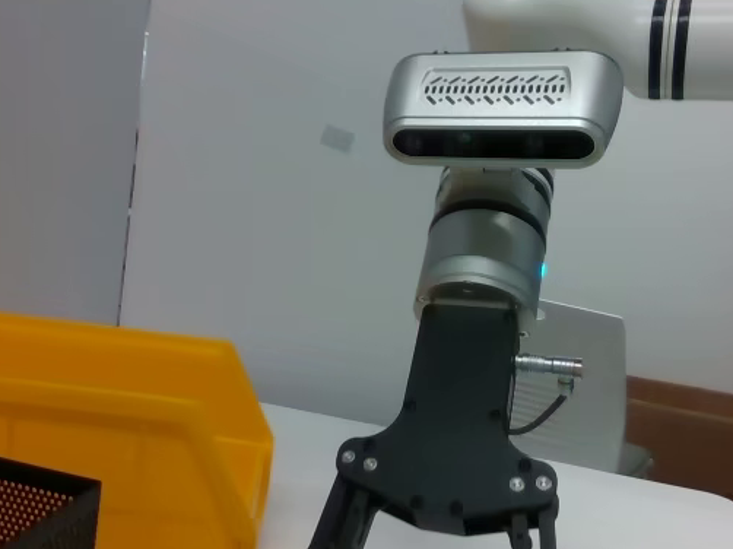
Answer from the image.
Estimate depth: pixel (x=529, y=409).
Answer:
roughly 180.5 centimetres
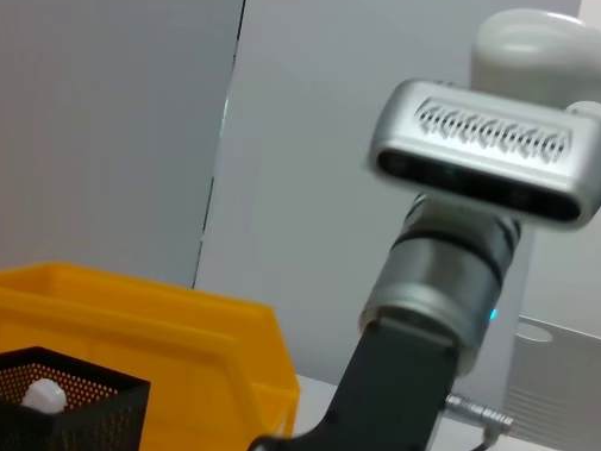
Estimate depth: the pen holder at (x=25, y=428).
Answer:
roughly 29.3 centimetres
